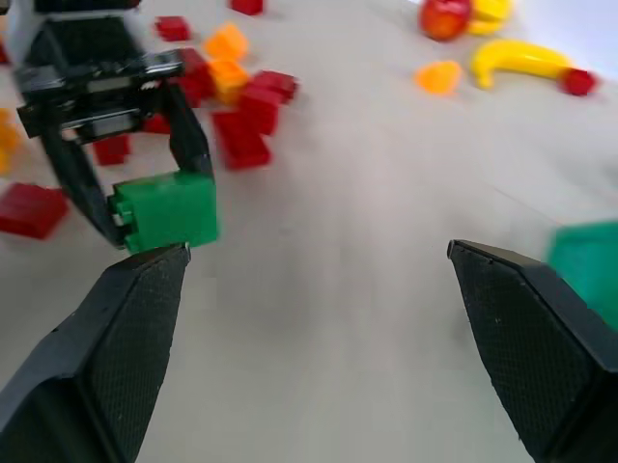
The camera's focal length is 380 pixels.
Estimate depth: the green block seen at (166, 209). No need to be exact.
17 centimetres
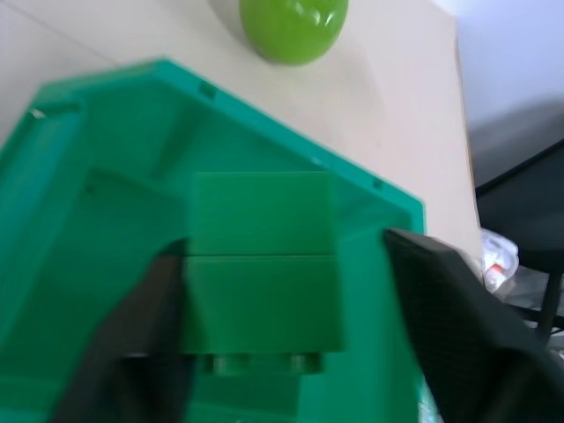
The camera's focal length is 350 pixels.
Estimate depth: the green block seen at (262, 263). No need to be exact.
8 centimetres
